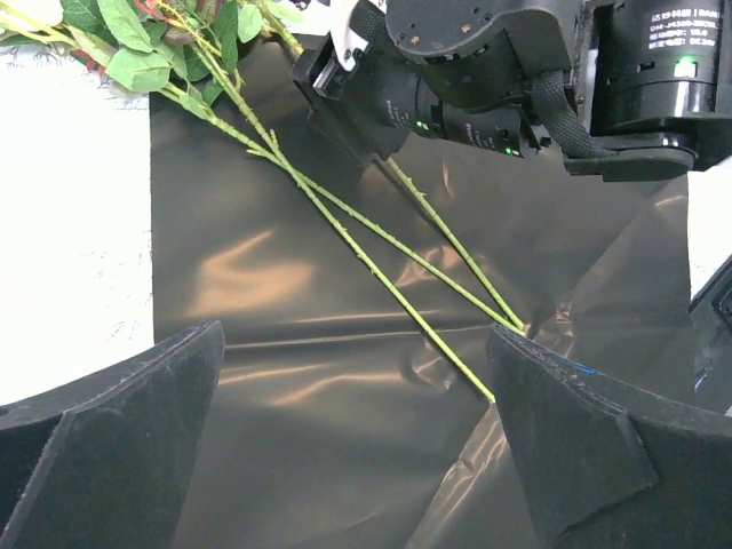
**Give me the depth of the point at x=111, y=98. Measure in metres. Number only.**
0.347

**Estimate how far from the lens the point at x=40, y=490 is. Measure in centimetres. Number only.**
6.5

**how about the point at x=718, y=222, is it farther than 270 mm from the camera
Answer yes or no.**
yes

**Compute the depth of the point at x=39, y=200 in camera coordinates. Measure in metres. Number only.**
0.330

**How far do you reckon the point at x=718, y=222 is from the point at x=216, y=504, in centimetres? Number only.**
62.5

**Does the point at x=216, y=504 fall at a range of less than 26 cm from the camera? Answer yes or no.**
no

